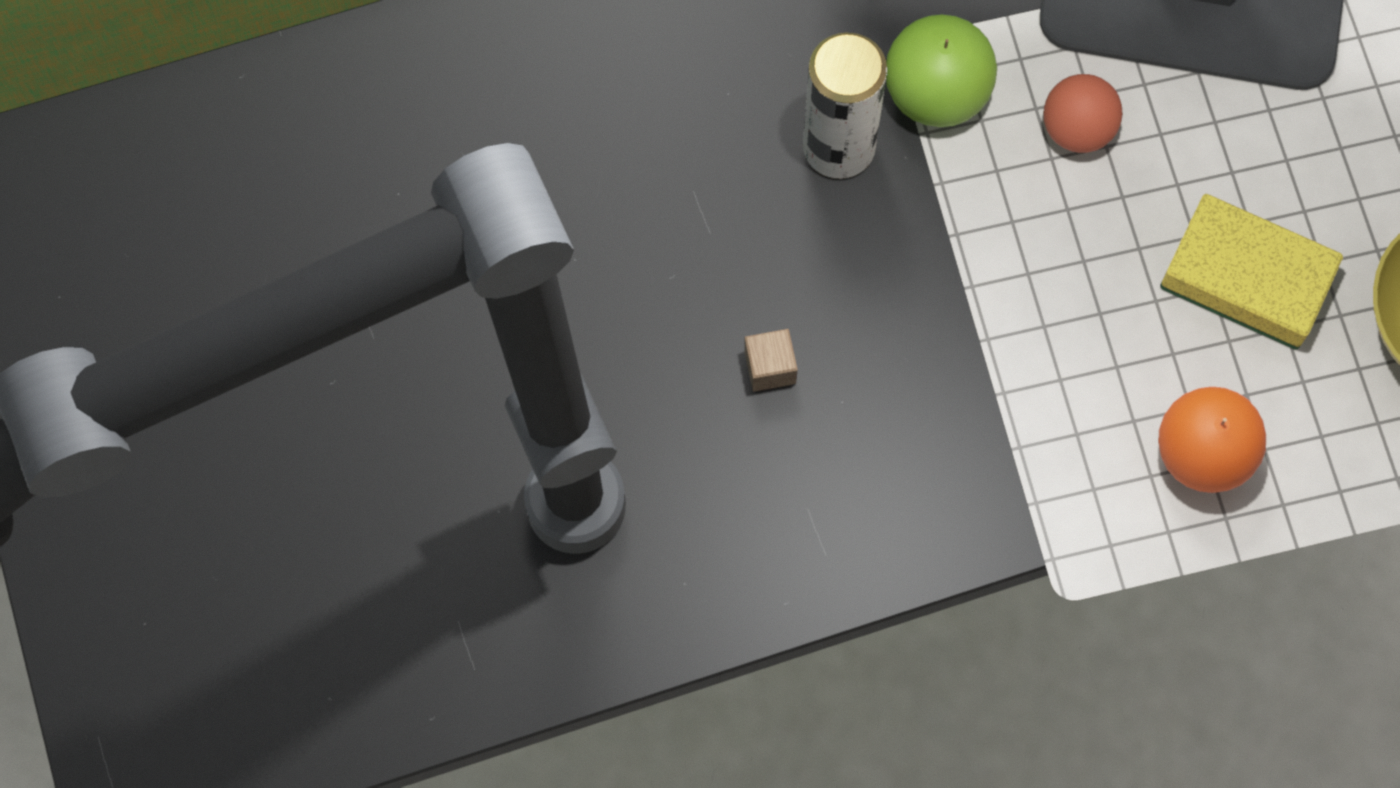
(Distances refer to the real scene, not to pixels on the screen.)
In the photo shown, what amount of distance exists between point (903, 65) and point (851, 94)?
10.0 centimetres

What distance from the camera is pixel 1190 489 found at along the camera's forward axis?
1.65m

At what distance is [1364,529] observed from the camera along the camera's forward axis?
1644 mm

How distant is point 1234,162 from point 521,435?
59.6cm

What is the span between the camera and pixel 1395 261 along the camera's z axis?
1.68 metres

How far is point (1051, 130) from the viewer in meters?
1.71

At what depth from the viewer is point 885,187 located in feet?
5.68

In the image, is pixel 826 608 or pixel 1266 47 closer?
pixel 826 608

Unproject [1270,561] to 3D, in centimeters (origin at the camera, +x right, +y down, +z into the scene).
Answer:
(59.0, 17.3, 245.8)

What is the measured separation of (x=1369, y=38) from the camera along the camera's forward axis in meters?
1.77

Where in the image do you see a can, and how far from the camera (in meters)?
(843,104), 1.612 meters

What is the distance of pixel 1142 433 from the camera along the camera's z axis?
166.8cm

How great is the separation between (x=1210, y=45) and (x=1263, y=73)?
0.04 metres

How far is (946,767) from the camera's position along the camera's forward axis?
7.848 feet

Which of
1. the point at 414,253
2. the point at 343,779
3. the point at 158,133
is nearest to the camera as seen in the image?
the point at 414,253

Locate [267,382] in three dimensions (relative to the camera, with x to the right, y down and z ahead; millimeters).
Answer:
(-307, -8, 1686)

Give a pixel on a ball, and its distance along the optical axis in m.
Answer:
[1082, 113], 1.689 m

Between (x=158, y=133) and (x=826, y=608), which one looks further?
(x=158, y=133)

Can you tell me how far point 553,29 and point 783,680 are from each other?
0.88 metres
